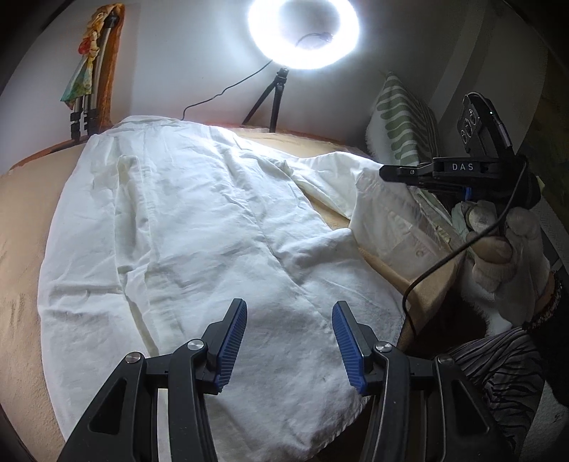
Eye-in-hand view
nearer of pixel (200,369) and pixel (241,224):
pixel (200,369)
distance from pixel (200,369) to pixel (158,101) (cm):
58.0
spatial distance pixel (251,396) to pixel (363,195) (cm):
23.1
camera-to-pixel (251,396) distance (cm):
12.0
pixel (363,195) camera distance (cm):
24.1
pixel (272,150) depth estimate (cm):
42.5
